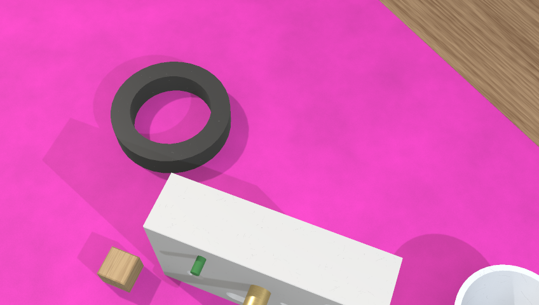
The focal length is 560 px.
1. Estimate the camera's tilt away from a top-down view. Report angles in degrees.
29
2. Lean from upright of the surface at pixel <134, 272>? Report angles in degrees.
1
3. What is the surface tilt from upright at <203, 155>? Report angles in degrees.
0
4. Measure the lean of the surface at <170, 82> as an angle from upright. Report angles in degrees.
0
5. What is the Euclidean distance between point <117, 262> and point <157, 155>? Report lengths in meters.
0.102
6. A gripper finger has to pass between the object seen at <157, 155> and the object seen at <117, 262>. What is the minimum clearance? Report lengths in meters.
0.084
